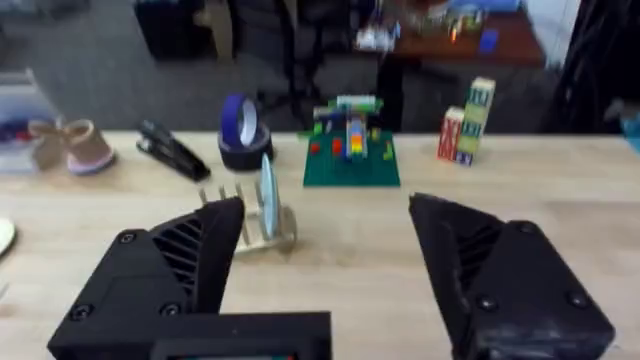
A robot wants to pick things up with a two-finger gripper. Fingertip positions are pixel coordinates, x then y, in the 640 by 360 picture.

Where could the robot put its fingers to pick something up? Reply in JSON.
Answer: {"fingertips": [[154, 158], [187, 140]]}

